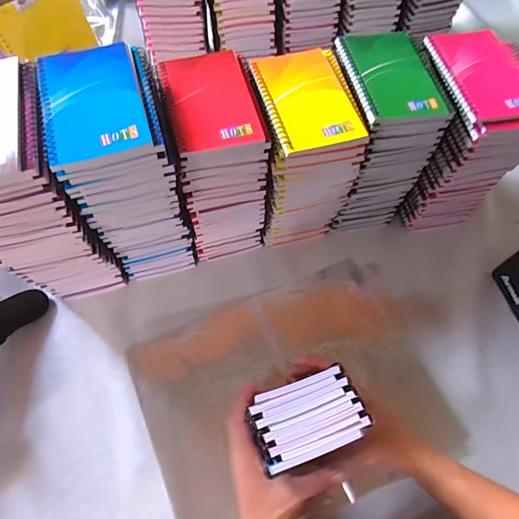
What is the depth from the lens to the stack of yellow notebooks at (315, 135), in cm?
48.4
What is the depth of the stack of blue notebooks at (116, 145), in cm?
44.3
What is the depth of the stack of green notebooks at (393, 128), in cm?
50.1
